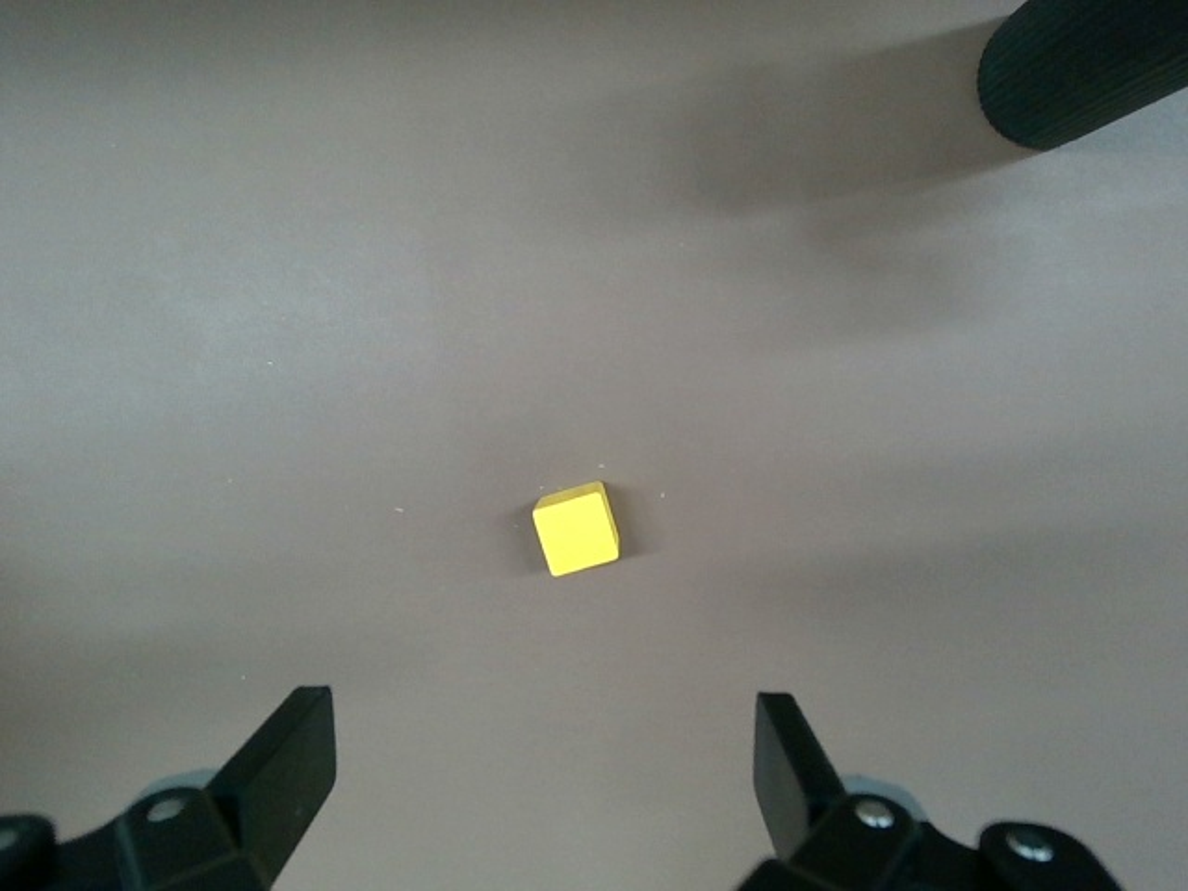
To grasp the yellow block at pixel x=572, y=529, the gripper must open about 5.3 cm.
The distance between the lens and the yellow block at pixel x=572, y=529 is 48.8 cm.
